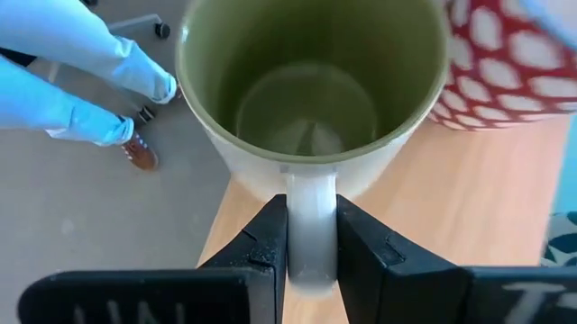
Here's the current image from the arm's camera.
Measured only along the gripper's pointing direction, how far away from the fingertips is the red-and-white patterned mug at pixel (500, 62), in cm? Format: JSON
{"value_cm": 2.5}

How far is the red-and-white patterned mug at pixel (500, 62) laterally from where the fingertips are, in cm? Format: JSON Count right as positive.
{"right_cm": 7.4}

